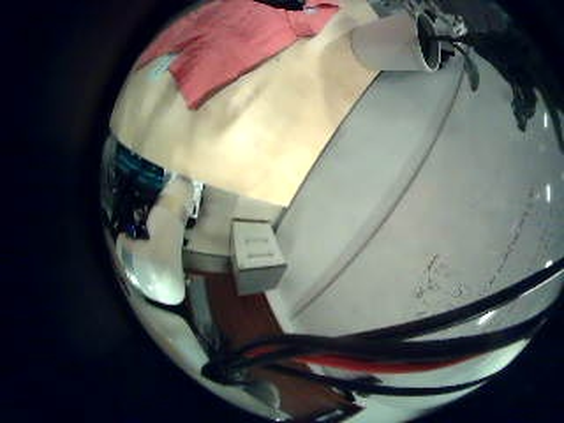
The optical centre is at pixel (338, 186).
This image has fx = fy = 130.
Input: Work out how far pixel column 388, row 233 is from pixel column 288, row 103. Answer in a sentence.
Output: It's about 71.6 centimeters.
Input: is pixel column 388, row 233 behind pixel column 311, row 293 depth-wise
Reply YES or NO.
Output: NO
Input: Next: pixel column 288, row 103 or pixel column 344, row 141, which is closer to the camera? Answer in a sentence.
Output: Pixel column 288, row 103 is the nearer one.
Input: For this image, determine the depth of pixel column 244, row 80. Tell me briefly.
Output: 19.7 centimeters, roughly.
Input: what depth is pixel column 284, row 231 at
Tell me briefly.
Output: Depth: 122.1 centimeters.
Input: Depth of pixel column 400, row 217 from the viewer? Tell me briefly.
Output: About 64.3 centimeters from the camera.
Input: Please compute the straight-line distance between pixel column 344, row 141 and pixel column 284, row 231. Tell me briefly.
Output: Roughly 101.9 centimeters.
